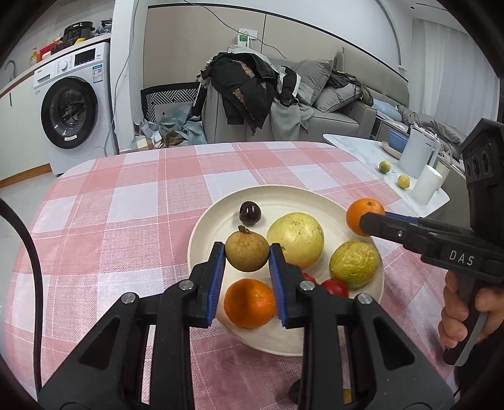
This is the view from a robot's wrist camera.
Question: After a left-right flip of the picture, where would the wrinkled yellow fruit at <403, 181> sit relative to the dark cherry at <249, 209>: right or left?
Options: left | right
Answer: left

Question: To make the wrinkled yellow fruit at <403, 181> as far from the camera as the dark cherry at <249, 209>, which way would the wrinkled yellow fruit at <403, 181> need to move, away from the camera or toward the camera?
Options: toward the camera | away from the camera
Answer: toward the camera

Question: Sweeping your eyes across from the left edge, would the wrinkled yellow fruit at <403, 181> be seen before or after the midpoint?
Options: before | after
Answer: after

